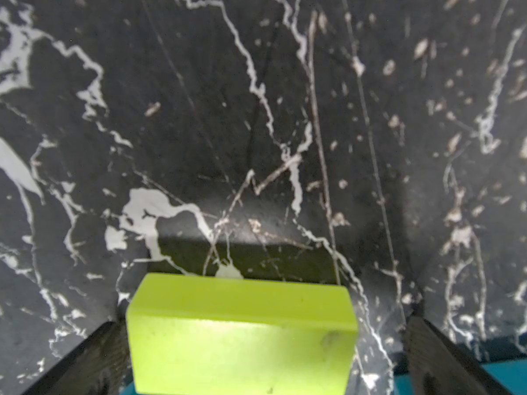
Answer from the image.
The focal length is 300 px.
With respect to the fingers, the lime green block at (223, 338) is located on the left.
